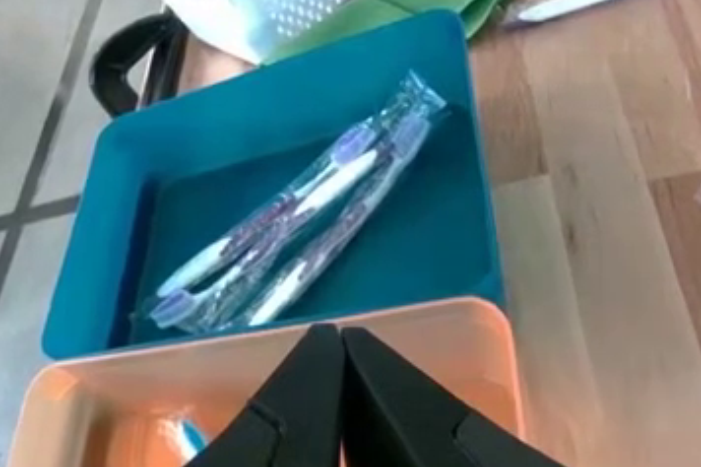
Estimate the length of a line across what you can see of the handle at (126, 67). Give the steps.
True span: about 9.1 cm
Opposite edges: (88, 82), (184, 47)
Span in pixels = sqrt((184 - 88)^2 + (82 - 47)^2) = 102 px
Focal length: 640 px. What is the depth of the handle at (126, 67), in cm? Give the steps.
Distance = focal length * true span / span in pixels = 640 * 9.1 / 102 = 57.1 cm
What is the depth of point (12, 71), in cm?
296.2
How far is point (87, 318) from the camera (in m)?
0.397
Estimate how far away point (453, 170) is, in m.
0.377
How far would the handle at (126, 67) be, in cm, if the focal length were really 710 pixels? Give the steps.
Distance = focal length * true span / span in pixels = 710 * 9.1 / 102 = 63.3 cm
